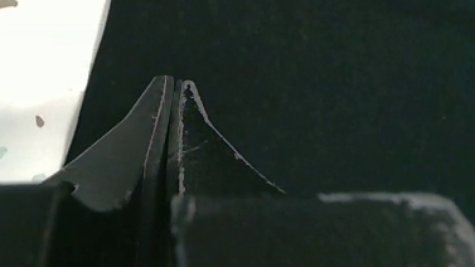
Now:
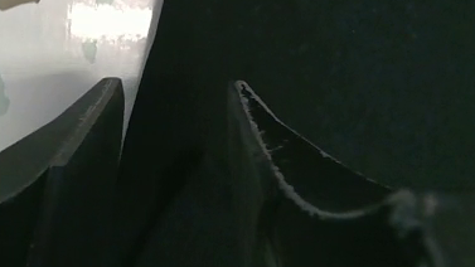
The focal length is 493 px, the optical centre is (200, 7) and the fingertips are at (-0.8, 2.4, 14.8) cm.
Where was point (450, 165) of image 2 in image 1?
[339, 139]
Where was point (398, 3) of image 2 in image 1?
[291, 12]
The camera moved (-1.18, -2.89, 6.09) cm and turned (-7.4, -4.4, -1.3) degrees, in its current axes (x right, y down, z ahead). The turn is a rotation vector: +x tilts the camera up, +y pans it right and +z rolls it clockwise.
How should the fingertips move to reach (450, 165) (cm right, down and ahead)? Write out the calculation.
In image 1: (339, 139)
Lens distortion: small
Corrected for the turn = (339, 139) rotated by (7.4, 4.4, 1.3) degrees = (374, 79)
Shift in y = 79 - 165 = -86 px
Pixels from centre = 79 - 7 = 72 px
Depth = (focal length * move down - pixels from centre * move ahead) / shift = (493 * (-2.89) - 72 * 6.09) / (-86) = (-1424.77 - 438.48) / (-86) = -1863.25 / (-86) = 21.7 cm
Right of the camera ≈ 11.2 cm
Down from the camera ≈ 7.0 cm
From the fingertips = (right, down, depth) - fingertips = (11.2, 7.0, 21.7) - (-0.8, 2.4, 14.8) = (12.0, 4.6, 6.9) cm
Would closing now pinch that exact spot? no
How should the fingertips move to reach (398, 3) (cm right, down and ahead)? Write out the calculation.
In image 1: (291, 12)
Lens distortion: small
Corrected for the turn = (291, 12) rotated by (7.4, 4.4, 1.3) degrees = (332, -50)
Shift in x = 332 - 398 = -66 px
Pixels from centre = 332 - 200 = 132 px
Depth = (focal length * move right - pixels from centre * move ahead) / shift = (493 * (-1.18) - 132 * 6.09) / (-66) = (-581.74 - 803.88) / (-66) = -1385.62 / (-66) = 21.0 cm
Right of the camera = (x - centre x) * depth / focal length = (398 - 200) * 21.0 / 493 = 8.4 cm
Down from the camera = (y - centre y) * depth / focal length = (3 - 7) * 21.0 / 493 = -0.2 cm
From the fingertips = (right, down, depth) - fingertips = (8.4, -0.2, 21.0) - (-0.8, 2.4, 14.8) = (9.2, -2.6, 6.2) cm
Would closing now pinch that exact spot? no
